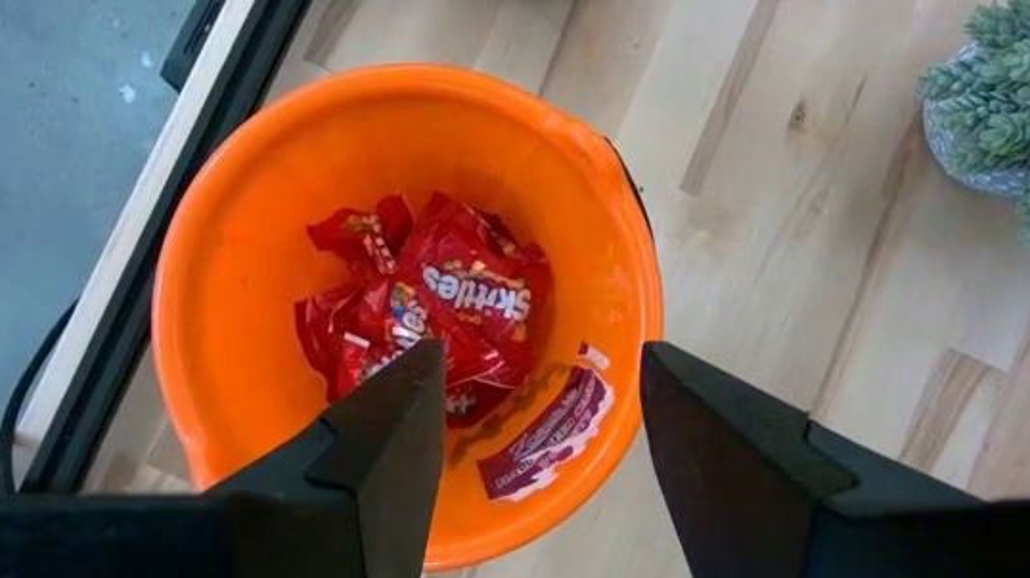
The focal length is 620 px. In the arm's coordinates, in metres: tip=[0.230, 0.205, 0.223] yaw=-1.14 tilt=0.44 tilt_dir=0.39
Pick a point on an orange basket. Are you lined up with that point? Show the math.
Orange basket: pixel (226, 236)
Spot straight below the gripper: (509, 335)
Offset right in the picture ≈ -0.102 m
Offset up in the picture ≈ 0.037 m
Picture right, in the arm's axes = (cos(yaw), sin(yaw)) = (cos(-1.14), sin(-1.14)) = (0.418, -0.909)
Picture up, in the arm's axes = (-sin(yaw), cos(yaw)) = (0.909, 0.418)
Move = offset right × picture right + offset up × picture up = -0.102 × (0.418, -0.909) + 0.037 × (0.909, 0.418) = (-0.009, 0.108) m
Goal = tip + move = (0.230, 0.205) + (-0.009, 0.108) = (0.221, 0.313) m
Distance to move = √((-0.009)² + 0.108²) = 0.108 m
Lined up (within 0.02 m)? 0.108 ≥ 0.02, so no
